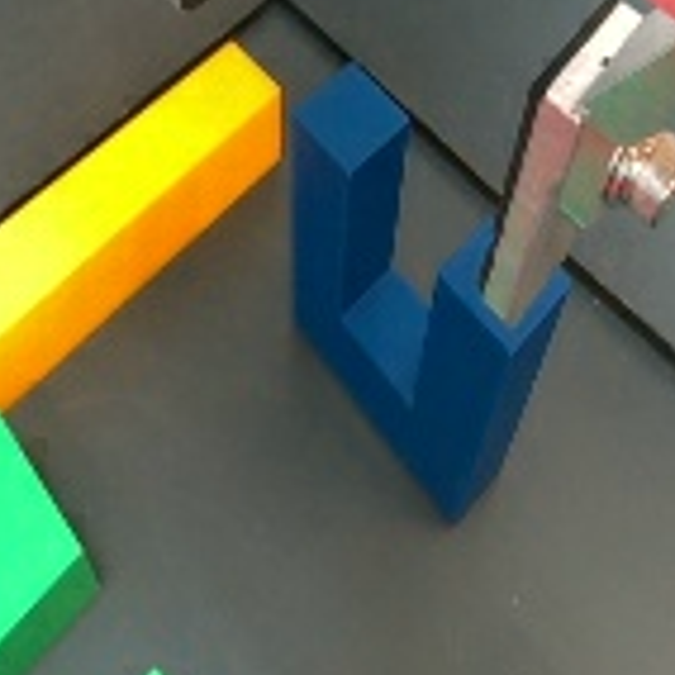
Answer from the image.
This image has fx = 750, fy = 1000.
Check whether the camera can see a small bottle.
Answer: nope
Point to the yellow bar, then give the depth in mm.
Answer: (64, 235), 308mm
